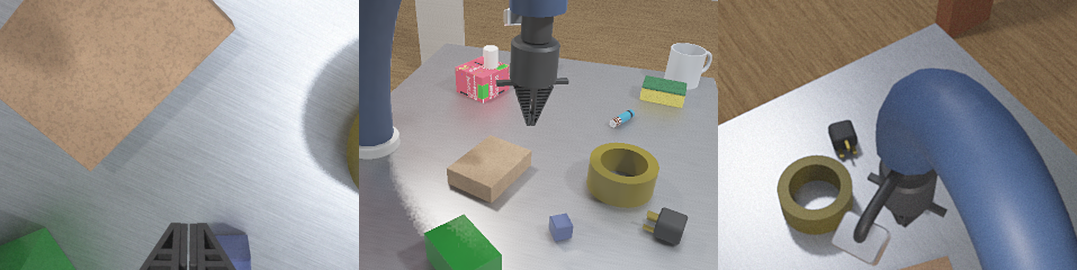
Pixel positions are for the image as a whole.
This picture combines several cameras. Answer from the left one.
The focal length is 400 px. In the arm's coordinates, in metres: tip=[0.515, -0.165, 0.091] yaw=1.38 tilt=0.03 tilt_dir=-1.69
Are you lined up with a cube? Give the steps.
Cube: pixel (237, 250)
Where the gripper would land: (195, 111)
Gap right in the image ~ 0.030 m
Gap up in the image ~ -0.093 m
Image right, in the arm's axes = (cos(yaw), sin(yaw)) = (cos(1.38), sin(1.38)) = (0.190, 0.982)
Image up, in the arm's axes = (-sin(yaw), cos(yaw)) = (-0.982, 0.190)
Move = gap right * image right + gap up * image up = 0.030 * (0.190, 0.982) + (-0.093) * (-0.982, 0.190) = (0.097, 0.012) m
New position = tip + move = (0.515, -0.165) + (0.097, 0.012) = (0.612, -0.153) m
Distance to move = sqrt(0.097**2 + 0.012**2) = 0.098 m
Lined up (within 0.02 m)? 0.098 >= 0.02, so no
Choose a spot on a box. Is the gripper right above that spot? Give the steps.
Box: pixel (101, 43)
Where the gripper would land: (195, 111)
Gap right in the image ~ -0.049 m
Gap up in the image ~ 0.050 m
Image right, in the arm's axes = (cos(yaw), sin(yaw)) = (cos(1.38), sin(1.38)) = (0.190, 0.982)
Image up, in the arm's axes = (-sin(yaw), cos(yaw)) = (-0.982, 0.190)
Move = gap right * image right + gap up * image up = -0.049 * (0.190, 0.982) + 0.050 * (-0.982, 0.190) = (-0.058, -0.039) m
New position = tip + move = (0.515, -0.165) + (-0.058, -0.039) = (0.457, -0.204) m
Distance to move = sqrt((-0.058)**2 + (-0.039)**2) = 0.070 m
Lined up (within 0.02 m)? 0.070 >= 0.02, so no
